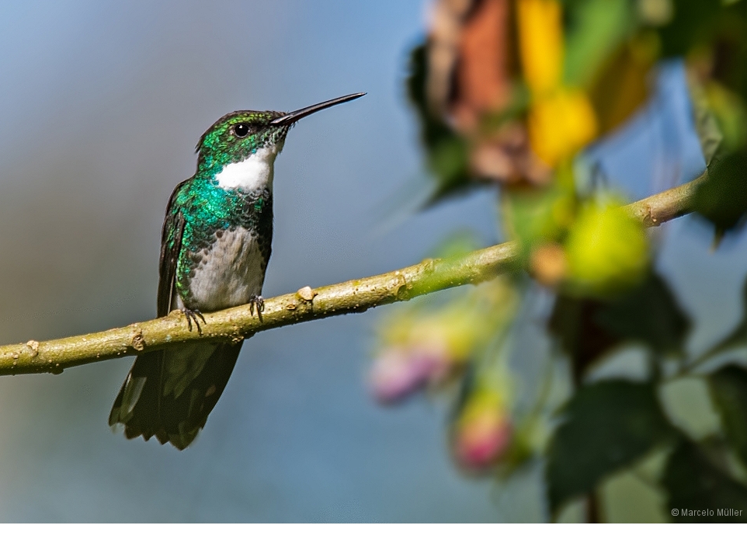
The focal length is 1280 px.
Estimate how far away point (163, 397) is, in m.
0.282
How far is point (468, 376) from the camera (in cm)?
19.1
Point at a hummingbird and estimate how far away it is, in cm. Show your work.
Location: (208, 270)
Endpoints: (150, 438), (262, 111)
Size in pixels = √((262 − 150)² + (438 − 111)²) = 346 px
True size ≈ 8.2 cm
Depth = focal length × true size / size in pixels = 1280 × 8.2 / 346 = 30.3 cm
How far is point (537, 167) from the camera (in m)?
0.187
